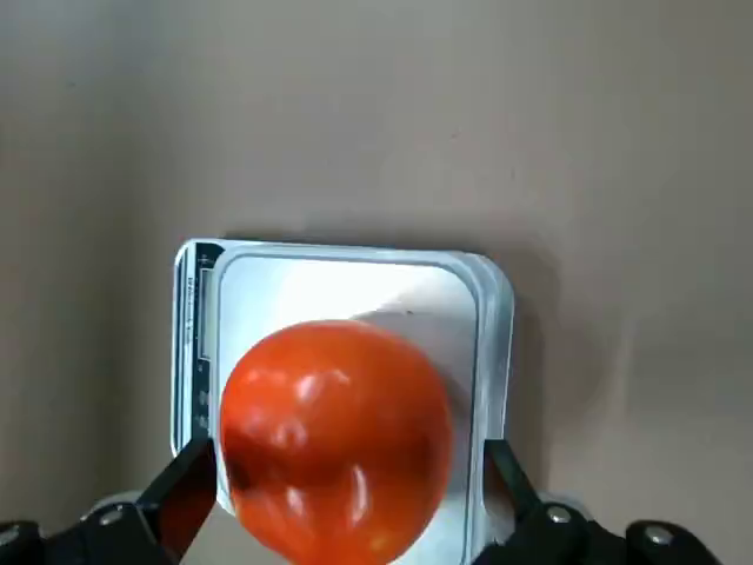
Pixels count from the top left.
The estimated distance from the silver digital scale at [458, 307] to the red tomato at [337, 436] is 7.2 centimetres.
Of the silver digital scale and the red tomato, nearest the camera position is the red tomato.
